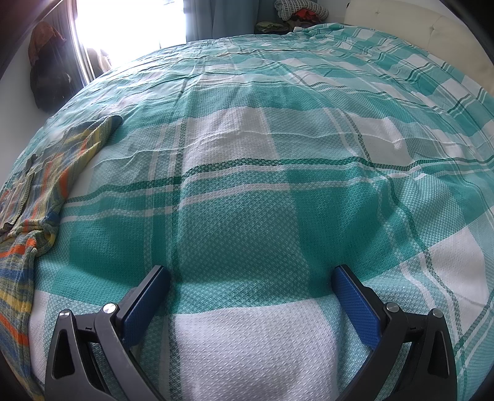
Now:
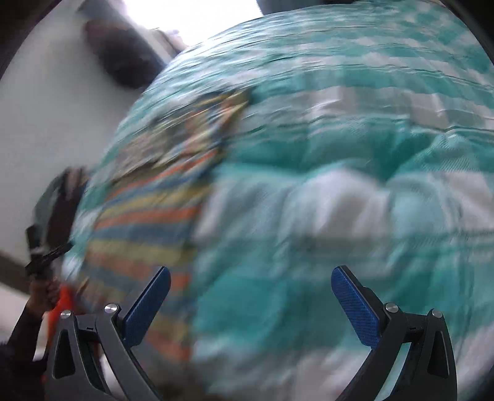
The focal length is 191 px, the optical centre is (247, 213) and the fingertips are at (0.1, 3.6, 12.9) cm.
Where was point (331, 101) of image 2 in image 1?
[225, 131]
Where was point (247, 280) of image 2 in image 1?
out of view
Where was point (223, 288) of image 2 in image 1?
out of view
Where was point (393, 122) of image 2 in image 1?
[339, 166]
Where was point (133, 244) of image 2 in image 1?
out of view
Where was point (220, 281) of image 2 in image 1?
out of view
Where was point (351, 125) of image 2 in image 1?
[257, 182]
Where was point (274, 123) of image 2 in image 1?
[127, 178]
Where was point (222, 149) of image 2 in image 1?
[52, 228]
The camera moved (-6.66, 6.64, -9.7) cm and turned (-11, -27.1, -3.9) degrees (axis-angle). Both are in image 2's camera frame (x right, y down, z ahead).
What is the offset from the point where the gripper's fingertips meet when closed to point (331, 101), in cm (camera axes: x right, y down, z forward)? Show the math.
In image 1: (225, 131)
Lens distortion: too large to triangulate
Depth by eye ≈ 22.7 cm
Right of the camera ≈ 12.3 cm
Down from the camera ≈ -16.5 cm
Offset = (right, down, depth) - fingertips = (12.3, -16.5, 22.7) - (0.1, 3.6, 12.9) = (12.2, -20.1, 9.8) cm
Is that point where the fingertips would close? no
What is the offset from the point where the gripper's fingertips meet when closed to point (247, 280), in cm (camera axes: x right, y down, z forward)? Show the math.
In image 1: out of view, so can't triangulate
Depth by eye ≈ 16.1 cm
Right of the camera ≈ -0.1 cm
Down from the camera ≈ 6.0 cm
Offset = (right, down, depth) - fingertips = (-0.1, 6.0, 16.1) - (0.1, 3.6, 12.9) = (-0.2, 2.4, 3.2) cm
Is that point where the fingertips would close? no
